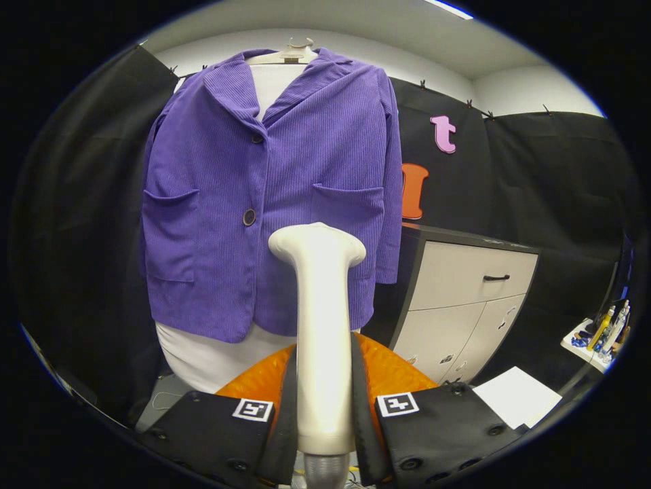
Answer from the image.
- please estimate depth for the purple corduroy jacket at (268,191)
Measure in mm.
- Maybe 252 mm.
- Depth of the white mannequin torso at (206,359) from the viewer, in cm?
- About 28.3 cm from the camera.
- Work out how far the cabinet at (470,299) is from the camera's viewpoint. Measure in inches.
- About 16.2 in from the camera.
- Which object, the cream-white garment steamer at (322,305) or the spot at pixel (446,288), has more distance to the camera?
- The spot at pixel (446,288) sits farther back.
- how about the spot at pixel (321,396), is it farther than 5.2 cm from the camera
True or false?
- true
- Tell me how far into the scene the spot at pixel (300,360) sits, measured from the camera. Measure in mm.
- 105 mm from the camera.
